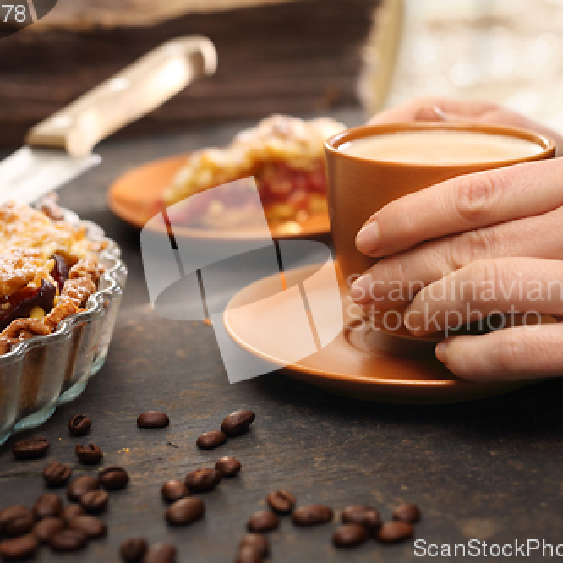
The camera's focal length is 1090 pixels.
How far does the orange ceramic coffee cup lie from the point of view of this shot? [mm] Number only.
365
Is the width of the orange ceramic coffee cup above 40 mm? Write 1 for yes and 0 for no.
1
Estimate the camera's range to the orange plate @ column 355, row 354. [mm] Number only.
384
